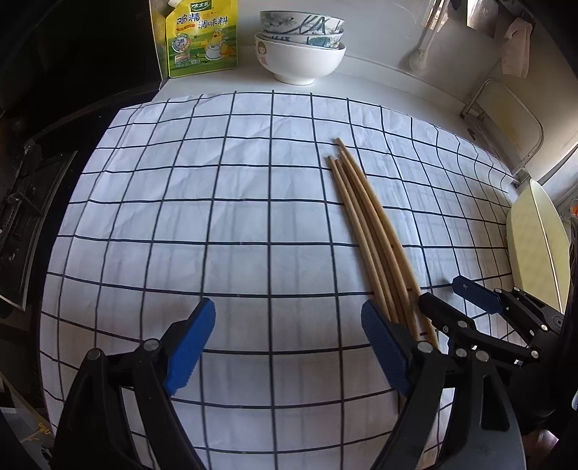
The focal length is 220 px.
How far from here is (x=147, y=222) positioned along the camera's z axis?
16.0cm

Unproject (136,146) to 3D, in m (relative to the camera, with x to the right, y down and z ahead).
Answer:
(-0.175, -0.111, 0.193)

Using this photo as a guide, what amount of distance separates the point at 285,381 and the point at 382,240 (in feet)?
0.421

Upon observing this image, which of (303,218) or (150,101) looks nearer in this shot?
(303,218)

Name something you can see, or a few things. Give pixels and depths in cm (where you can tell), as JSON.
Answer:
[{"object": "tabletop", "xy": [379, 83], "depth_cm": 33.9}, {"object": "chopsticks", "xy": [365, 224], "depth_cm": 17.6}, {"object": "yellow seasoning pouch", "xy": [199, 40]}, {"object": "checked cloth", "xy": [217, 217], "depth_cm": 16.9}]

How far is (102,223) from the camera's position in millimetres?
151

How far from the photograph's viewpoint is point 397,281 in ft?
0.509

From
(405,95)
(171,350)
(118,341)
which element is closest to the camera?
(171,350)

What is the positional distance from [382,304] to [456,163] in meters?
0.272

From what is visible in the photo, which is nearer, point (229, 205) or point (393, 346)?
point (393, 346)

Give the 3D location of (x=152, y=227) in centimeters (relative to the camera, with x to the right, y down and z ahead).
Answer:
(-11.3, -1.3, 15.9)

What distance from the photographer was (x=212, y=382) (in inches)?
4.70

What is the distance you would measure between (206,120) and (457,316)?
300 millimetres

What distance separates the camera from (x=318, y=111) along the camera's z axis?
0.760 ft

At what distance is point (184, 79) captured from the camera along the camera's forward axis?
27.3 cm

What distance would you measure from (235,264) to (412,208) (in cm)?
17.8

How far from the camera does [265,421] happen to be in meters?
0.112

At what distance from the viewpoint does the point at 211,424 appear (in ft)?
0.345
